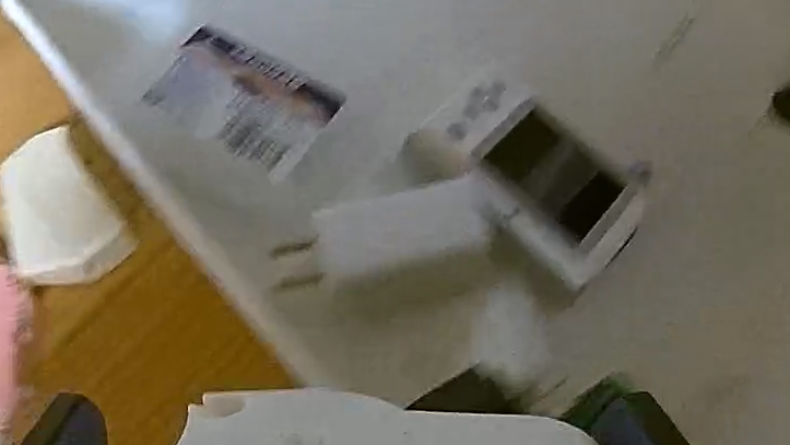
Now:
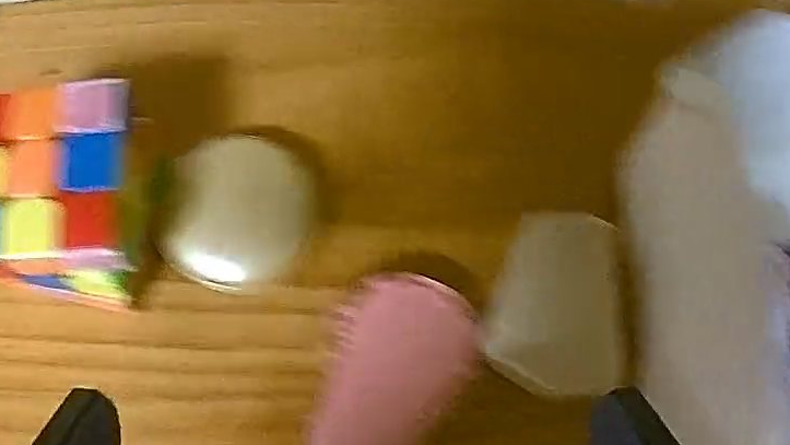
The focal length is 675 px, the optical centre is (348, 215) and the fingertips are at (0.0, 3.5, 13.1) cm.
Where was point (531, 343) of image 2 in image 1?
[45, 244]
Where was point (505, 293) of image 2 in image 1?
[12, 227]
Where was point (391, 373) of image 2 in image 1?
out of view
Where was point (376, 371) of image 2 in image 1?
out of view
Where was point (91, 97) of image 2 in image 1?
out of view
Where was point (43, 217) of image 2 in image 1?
out of view
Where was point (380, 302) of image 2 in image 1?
out of view
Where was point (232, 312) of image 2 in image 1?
out of view
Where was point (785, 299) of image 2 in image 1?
[217, 69]
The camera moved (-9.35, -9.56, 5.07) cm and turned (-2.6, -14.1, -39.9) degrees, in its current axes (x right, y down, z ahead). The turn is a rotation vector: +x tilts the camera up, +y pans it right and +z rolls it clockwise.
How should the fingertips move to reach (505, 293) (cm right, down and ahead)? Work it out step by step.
In image 1: (12, 227)
Lens distortion: too large to triangulate
Depth by eye: about 21.1 cm
Right of the camera = (x - centre x) * depth / focal length = (505 - 348) * 21.1 / 675 = 4.9 cm
Down from the camera = (y - centre y) * depth / focal length = (293 - 215) * 21.1 / 675 = 2.4 cm
Offset = (right, down, depth) - fingertips = (4.9, 2.4, 21.1) - (0.0, 3.5, 13.1) = (4.9, -1.1, 8.0) cm
Would the fingertips close on that exact spot? no
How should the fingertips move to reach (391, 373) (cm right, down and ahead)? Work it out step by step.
In image 1: out of view, so can't triangulate
Depth by eye: about 20.4 cm
Right of the camera = (x - centre x) * depth / focal length = (391 - 348) * 20.4 / 675 = 1.3 cm
Down from the camera = (y - centre y) * depth / focal length = (373 - 215) * 20.4 / 675 = 4.8 cm
Offset = (right, down, depth) - fingertips = (1.3, 4.8, 20.4) - (0.0, 3.5, 13.1) = (1.3, 1.3, 7.3) cm
Would the fingertips close on that exact spot? no
